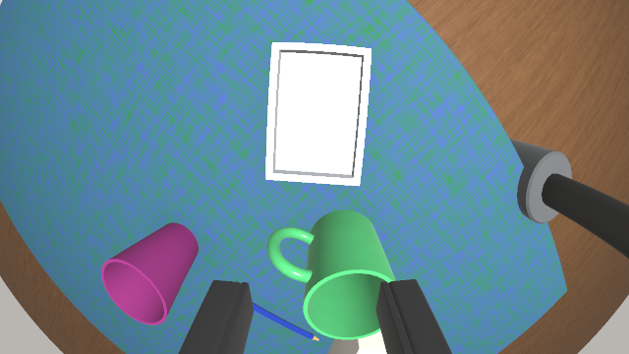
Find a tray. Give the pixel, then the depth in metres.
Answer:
(316, 112), 0.228 metres

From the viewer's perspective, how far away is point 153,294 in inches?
8.56

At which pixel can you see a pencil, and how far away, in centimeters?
(284,323), 28.9 centimeters

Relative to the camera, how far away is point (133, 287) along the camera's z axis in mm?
207

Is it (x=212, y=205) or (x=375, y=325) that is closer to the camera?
(x=375, y=325)

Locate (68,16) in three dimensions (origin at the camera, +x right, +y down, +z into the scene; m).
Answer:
(-0.328, -0.214, 0.196)

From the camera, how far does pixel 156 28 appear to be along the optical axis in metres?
0.21

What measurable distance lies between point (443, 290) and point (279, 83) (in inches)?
11.77

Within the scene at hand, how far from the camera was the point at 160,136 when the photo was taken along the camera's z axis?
0.784ft

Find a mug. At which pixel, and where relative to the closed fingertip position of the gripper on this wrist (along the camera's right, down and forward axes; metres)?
(332, 258), offset (0.012, 0.019, 0.102)

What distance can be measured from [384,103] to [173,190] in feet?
0.75

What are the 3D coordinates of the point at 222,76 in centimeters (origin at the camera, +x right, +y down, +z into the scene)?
(-8.5, -9.3, 22.4)

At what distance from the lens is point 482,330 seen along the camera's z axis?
0.31m

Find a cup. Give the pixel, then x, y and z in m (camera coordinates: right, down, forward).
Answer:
[158,265], at (-0.131, 0.075, 0.188)

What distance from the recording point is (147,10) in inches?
8.00

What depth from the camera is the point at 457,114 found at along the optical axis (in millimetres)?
227

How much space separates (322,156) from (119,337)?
498mm

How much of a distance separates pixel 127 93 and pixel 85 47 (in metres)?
0.10

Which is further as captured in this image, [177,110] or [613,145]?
[613,145]

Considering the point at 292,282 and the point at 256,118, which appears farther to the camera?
the point at 292,282

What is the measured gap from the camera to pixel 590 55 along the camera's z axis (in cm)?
93.2
